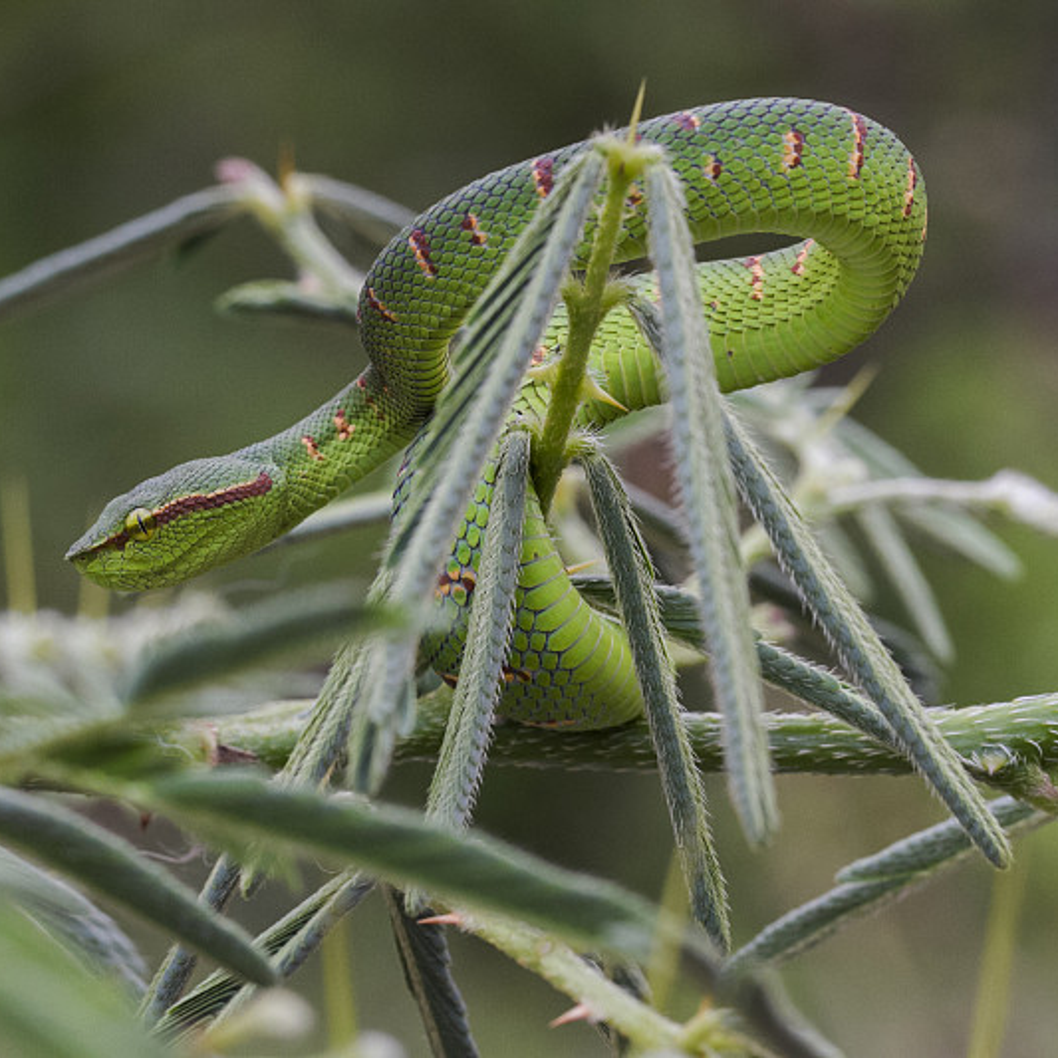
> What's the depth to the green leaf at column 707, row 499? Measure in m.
0.235 m
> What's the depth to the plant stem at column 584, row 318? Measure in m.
0.269 m
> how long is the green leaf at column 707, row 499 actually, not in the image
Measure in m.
0.075 m
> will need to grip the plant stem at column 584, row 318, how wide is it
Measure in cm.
0.4 cm
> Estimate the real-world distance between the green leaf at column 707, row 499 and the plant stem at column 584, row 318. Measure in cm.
4.2 cm
